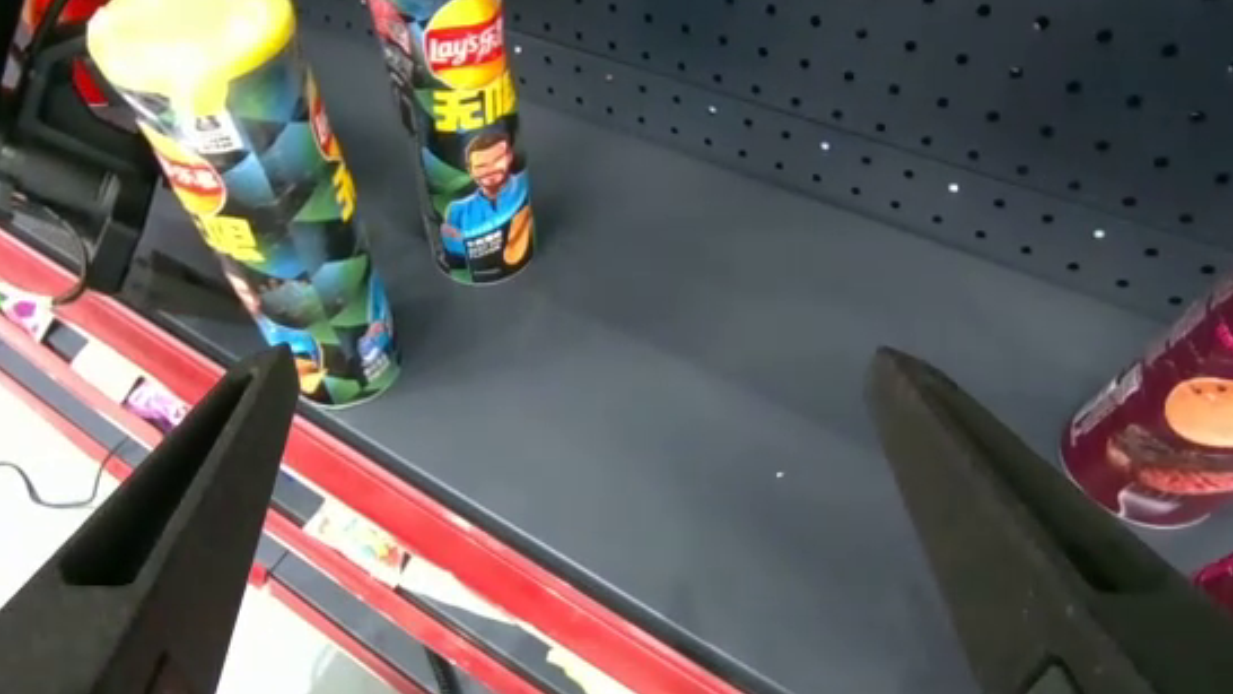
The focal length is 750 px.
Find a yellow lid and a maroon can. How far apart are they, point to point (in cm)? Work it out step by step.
Yellow lid: pixel (179, 41), depth ≈ 22.5 cm
Maroon can: pixel (1152, 439), depth ≈ 30.6 cm
Offset in the image plane ≈ 38.7 cm
Depth offset = 30.6 - 22.5 = 8.1 cm
Straight-line distance = √(offset in the image plane² + depth offset²) = √(38.7² + 8.1²) = 39.5 cm
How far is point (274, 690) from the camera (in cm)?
122.9
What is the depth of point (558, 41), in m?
0.490
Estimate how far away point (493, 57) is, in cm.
32.4
